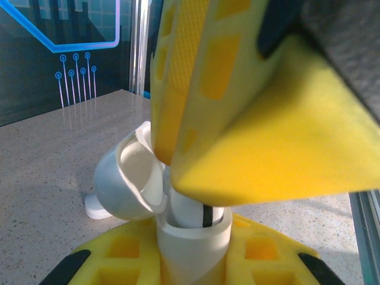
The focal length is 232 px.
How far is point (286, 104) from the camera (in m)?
0.027
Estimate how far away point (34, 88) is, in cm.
52.6
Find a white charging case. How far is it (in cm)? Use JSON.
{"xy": [193, 240], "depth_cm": 5.4}
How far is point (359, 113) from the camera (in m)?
0.028
